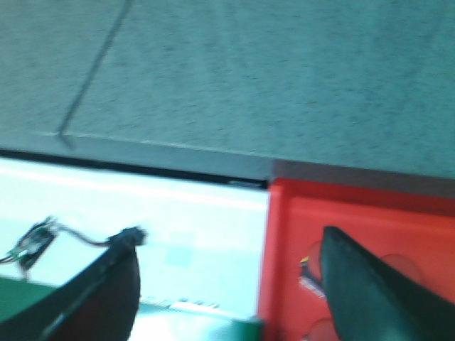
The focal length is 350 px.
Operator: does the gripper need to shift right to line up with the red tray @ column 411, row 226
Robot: Yes.
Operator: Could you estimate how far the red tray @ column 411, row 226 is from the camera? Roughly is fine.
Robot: About 39 cm.
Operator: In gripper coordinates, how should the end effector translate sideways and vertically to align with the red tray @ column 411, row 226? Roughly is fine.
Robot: 20 cm to the right / 13 cm down.
